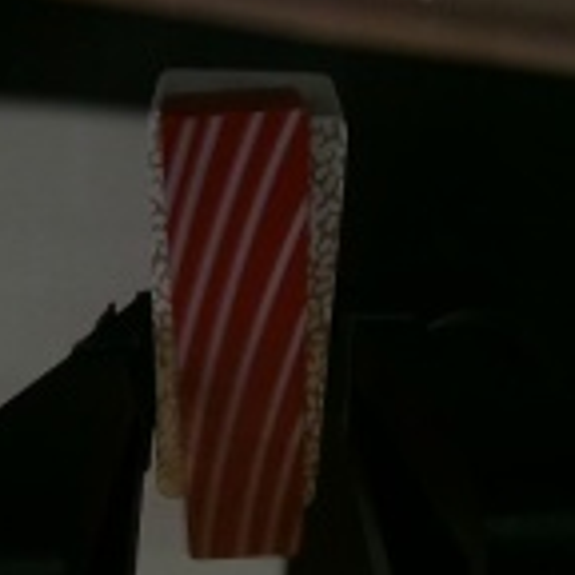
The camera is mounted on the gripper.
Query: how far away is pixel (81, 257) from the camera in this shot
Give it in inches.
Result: 8.2 in from the camera.
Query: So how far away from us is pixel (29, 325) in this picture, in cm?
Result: It's about 21.5 cm away.
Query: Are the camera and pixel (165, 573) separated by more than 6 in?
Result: Yes.
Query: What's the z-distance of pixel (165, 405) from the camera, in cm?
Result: Depth: 12.2 cm.
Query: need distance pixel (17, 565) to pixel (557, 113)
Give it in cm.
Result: About 18.6 cm, straight-line.
